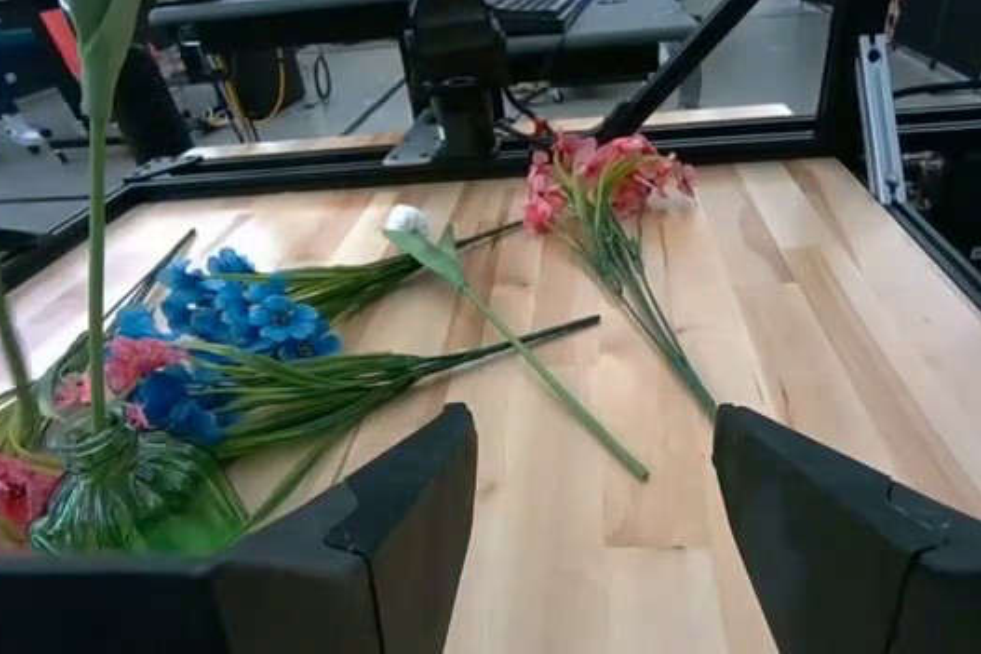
Operator: Calculate the gripper-frame translation, excluding approach, that aligns the gripper with the green vase. Measure in centimeters.
Robot: left 17.6 cm, then down 9.6 cm
Operator: Left or right: which way must the jaws travel to line up with the white flower at pixel (408,218)?
Robot: left
Operator: How far ahead, along the approach direction, is the white flower at pixel (408,218) from the gripper fingers, in centimeters?
Robot: 37.6 cm
Operator: What is the current distance between the fingertips and the stem at pixel (589,422), in centimeters?
Robot: 20.5 cm
